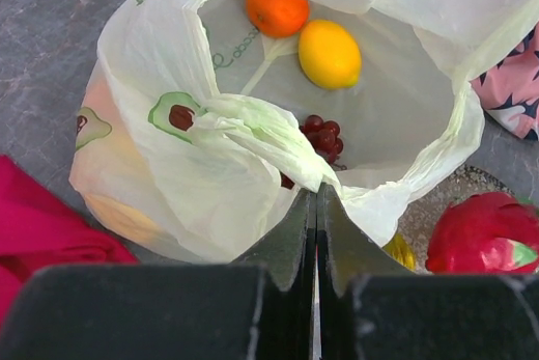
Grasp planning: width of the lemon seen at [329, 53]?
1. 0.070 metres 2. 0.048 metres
1
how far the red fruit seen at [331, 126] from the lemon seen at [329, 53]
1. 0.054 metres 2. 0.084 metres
2
